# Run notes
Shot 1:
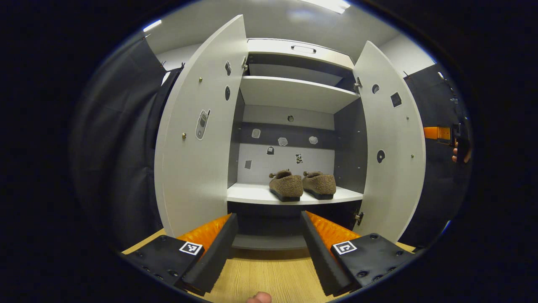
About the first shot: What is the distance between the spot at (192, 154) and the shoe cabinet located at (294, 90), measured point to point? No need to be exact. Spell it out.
Fifty-five centimetres
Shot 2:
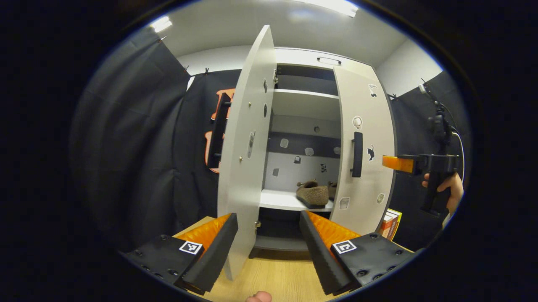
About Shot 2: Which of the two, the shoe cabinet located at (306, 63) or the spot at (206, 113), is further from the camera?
The spot at (206, 113)
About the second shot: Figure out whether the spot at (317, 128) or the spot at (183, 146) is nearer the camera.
The spot at (317, 128)
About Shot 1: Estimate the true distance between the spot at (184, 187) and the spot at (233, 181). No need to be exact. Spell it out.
Forty-seven centimetres
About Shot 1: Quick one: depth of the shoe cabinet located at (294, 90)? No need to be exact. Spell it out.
Fifty-five centimetres
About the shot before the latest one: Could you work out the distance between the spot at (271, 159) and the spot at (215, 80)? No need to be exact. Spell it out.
Fifty-eight centimetres
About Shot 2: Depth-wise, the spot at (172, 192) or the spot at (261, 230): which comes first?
The spot at (261, 230)
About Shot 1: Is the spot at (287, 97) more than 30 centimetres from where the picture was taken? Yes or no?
Yes
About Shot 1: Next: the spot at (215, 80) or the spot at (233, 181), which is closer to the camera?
The spot at (215, 80)
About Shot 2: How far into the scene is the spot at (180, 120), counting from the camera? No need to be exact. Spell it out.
Ninety-seven centimetres
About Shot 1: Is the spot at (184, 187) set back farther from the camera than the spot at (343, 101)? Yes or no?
No
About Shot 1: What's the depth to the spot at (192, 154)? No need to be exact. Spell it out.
Nineteen centimetres
